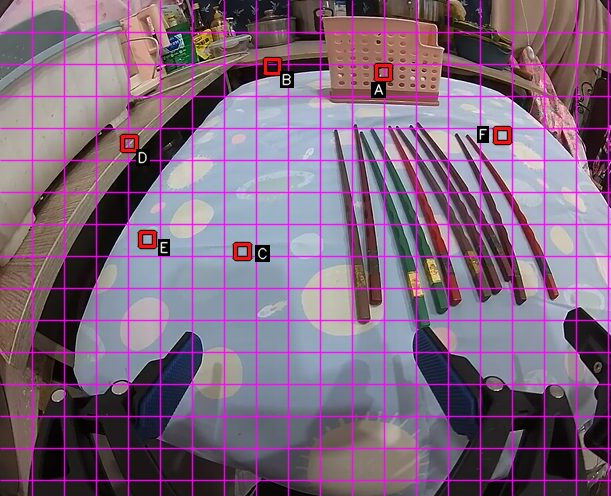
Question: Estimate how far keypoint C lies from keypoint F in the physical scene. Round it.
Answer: around 0.39 metres

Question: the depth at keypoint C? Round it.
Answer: around 0.20 metres

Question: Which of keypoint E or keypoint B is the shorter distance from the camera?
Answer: keypoint E

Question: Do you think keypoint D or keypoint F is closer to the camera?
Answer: keypoint D

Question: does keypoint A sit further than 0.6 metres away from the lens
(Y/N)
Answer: N

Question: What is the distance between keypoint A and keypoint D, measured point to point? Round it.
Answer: around 0.36 metres

